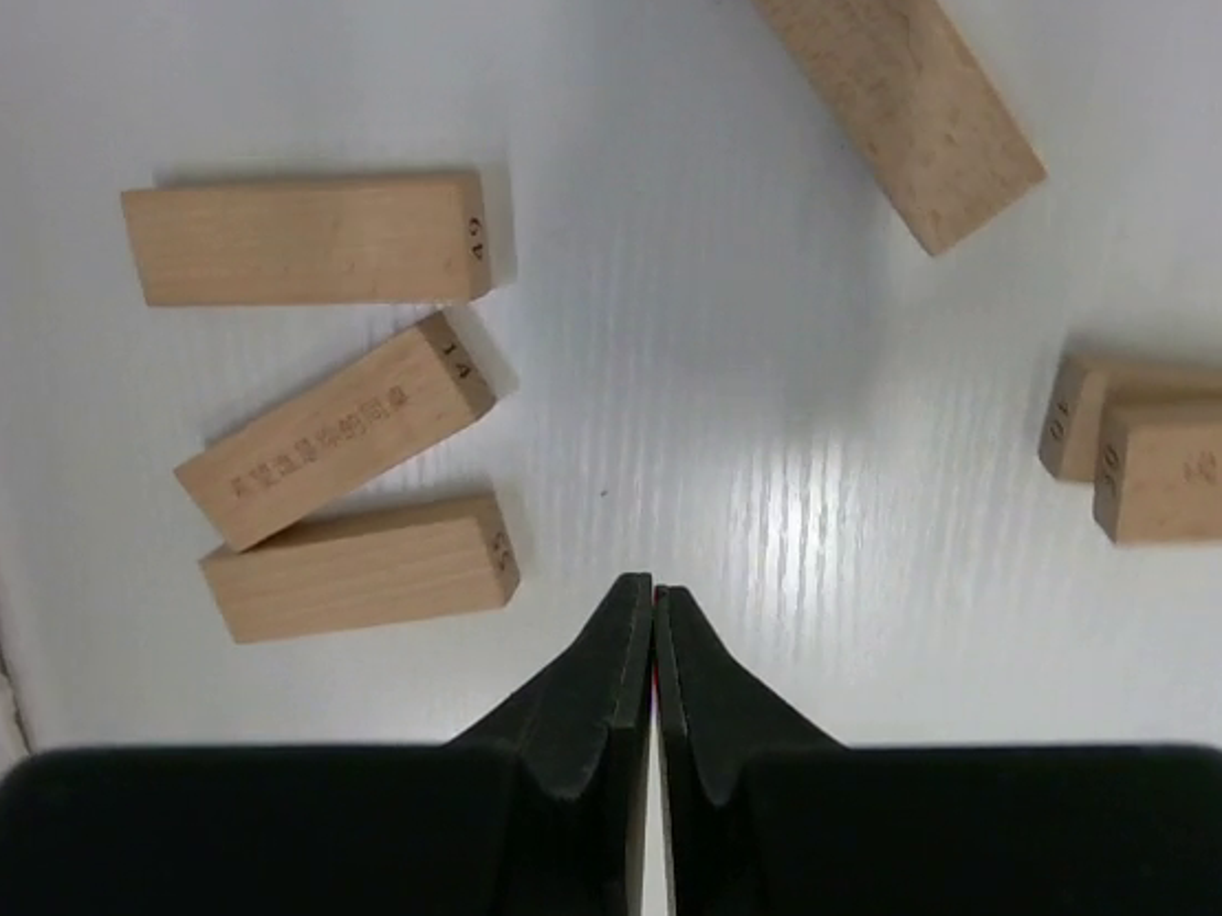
If a spotlight crossed the photo starting at the left edge, would it light the wood block @ (373, 241) after or before lighting the centre?
A: after B: before

B

Which vertical line of a 3x3 composition grid lies closer to the wood block @ (373, 241): right or left?
A: right B: left

B

